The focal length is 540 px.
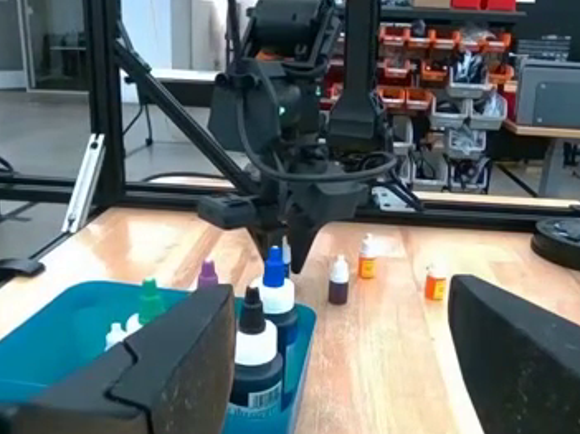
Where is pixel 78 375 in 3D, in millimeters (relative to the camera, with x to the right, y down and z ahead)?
(-25, 19, 64)

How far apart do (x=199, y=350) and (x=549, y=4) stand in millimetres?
4168

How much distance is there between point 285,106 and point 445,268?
1.012ft

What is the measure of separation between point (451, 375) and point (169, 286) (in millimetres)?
293

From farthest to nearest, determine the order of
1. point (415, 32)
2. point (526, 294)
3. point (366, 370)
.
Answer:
point (415, 32) > point (526, 294) > point (366, 370)

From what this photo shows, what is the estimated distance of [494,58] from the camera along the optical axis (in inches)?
87.04

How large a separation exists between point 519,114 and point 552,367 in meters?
2.386

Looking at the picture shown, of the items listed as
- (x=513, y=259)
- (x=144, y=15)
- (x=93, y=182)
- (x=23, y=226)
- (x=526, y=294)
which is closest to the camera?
(x=526, y=294)

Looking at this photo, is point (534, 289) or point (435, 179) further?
point (435, 179)

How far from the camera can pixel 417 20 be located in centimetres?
221.0

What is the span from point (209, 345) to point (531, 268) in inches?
24.85

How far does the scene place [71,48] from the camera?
4.800 m

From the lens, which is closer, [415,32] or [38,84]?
[415,32]

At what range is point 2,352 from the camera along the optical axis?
0.320 m

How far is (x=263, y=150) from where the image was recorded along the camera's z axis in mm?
433

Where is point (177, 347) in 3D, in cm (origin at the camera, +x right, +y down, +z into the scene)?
(-1.5, 1.7, 7.2)

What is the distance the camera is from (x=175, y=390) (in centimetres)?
6.5

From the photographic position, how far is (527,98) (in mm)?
2206

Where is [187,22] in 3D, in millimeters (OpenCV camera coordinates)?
(-936, -1787, 4866)

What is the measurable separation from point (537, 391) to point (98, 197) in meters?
0.787

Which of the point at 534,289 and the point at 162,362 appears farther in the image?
the point at 534,289

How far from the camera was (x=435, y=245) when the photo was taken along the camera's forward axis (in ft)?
2.289

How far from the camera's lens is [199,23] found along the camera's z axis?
4.870 metres
